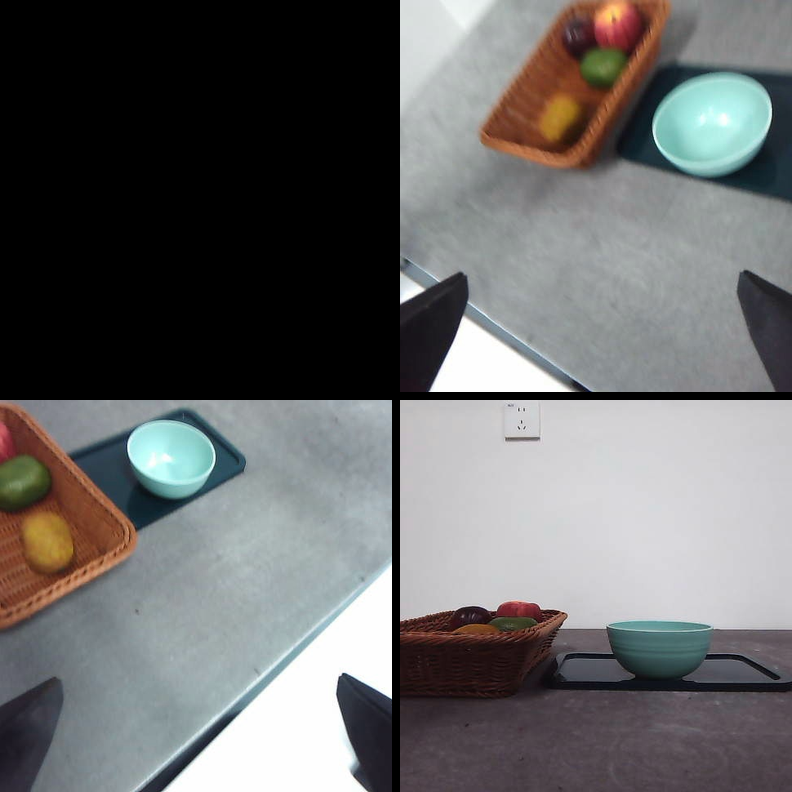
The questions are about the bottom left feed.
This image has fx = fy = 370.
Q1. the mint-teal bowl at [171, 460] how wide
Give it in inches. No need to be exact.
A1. I'd estimate 5 inches.

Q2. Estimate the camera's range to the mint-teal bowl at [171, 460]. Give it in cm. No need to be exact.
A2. It's 57 centimetres away.

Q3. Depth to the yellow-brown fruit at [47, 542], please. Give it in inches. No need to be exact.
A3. The depth is 16 inches.

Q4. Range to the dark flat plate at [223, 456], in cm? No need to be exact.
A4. Roughly 60 centimetres.

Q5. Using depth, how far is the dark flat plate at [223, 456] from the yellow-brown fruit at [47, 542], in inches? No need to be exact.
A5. Estimated: 13 inches.

